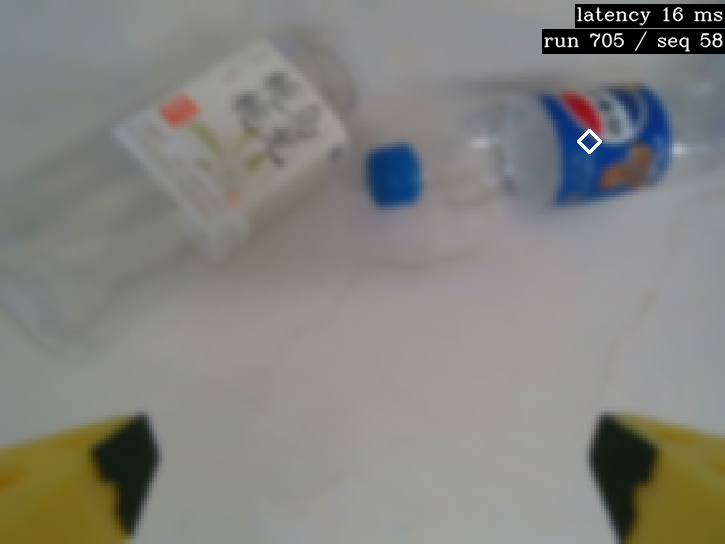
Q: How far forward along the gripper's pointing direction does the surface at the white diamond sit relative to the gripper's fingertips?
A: It's 7 inches.
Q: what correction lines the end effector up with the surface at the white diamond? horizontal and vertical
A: That's 5 inches right and 1 inch up.
